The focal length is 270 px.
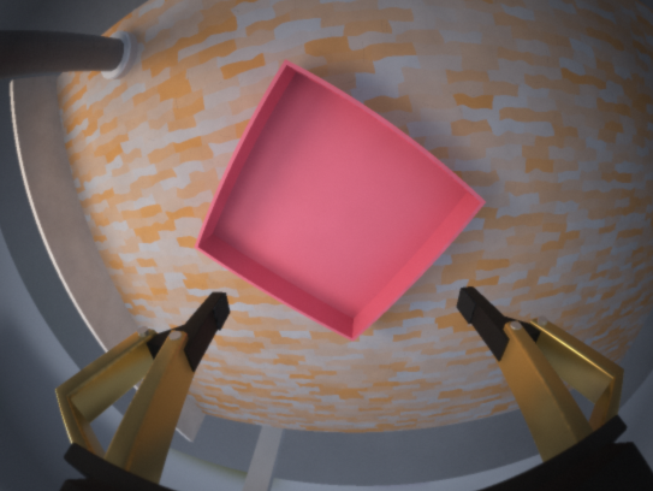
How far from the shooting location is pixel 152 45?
272mm

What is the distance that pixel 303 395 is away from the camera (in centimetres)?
59.5

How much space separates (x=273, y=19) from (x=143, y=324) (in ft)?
2.372

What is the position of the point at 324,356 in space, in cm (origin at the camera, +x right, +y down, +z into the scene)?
(-0.5, 22.7, 51.2)

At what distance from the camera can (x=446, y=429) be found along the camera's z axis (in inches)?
69.18

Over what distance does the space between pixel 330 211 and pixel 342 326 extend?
187 mm

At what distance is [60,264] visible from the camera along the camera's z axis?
366 millimetres

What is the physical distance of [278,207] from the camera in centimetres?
37.4

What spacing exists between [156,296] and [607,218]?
0.950 metres

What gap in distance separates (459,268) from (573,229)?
0.237 metres

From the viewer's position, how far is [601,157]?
0.260 m

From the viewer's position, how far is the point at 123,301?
543 mm

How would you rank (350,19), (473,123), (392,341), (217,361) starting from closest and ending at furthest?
(350,19) → (473,123) → (392,341) → (217,361)

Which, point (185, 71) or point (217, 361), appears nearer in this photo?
point (185, 71)

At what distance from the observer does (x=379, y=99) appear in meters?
0.294

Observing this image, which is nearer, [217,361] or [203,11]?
[203,11]

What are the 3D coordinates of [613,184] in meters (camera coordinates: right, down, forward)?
(0.527, -0.104, 0.273)
